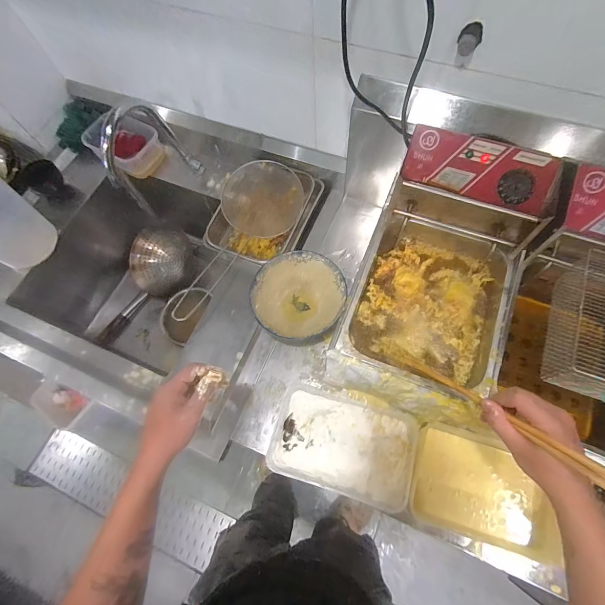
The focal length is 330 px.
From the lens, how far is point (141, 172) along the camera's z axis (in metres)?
1.019

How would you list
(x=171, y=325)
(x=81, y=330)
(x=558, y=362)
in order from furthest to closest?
(x=81, y=330), (x=171, y=325), (x=558, y=362)

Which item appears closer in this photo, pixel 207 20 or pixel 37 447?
pixel 207 20

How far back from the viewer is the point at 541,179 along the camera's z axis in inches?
21.78

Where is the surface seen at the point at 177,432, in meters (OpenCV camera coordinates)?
(-0.156, 0.162, 0.408)

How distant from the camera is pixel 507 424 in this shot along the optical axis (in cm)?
37.9

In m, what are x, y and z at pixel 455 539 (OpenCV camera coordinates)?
(0.297, 0.461, 0.625)

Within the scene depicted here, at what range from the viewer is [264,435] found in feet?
2.287

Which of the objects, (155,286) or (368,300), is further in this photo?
(155,286)

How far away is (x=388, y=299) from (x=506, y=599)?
4.698ft

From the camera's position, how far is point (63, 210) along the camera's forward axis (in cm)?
106.9

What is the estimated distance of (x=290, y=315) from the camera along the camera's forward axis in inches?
29.43

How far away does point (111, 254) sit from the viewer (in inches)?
47.06

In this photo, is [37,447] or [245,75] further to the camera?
[37,447]

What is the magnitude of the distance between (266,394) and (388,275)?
0.363 metres

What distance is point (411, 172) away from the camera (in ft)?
1.911

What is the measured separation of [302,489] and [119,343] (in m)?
1.007

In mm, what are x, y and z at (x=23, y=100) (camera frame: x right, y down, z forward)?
(-856, -621, 1022)

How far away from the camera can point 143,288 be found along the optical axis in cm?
122.7

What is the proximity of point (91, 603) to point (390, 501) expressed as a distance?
0.437 m

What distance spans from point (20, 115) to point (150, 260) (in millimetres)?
560

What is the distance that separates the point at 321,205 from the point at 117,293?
871mm

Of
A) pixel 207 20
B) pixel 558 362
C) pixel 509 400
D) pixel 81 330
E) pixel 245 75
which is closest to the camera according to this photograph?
pixel 509 400
